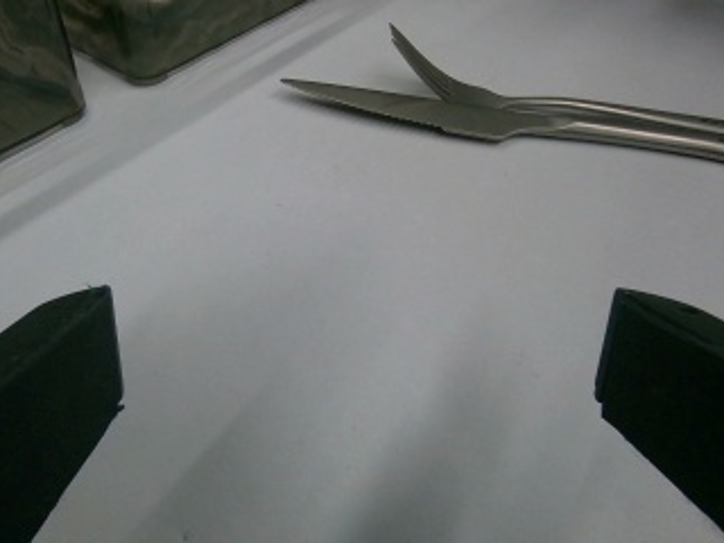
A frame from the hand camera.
The camera is separated from the steel fork at column 537, row 105 by 23 cm.
From the camera's viewpoint, the closer of the spot at column 367, row 507 and the steel knife at column 421, row 111 is the spot at column 367, row 507.
From the viewpoint of this photo, the spot at column 566, row 75 is 27 cm away.
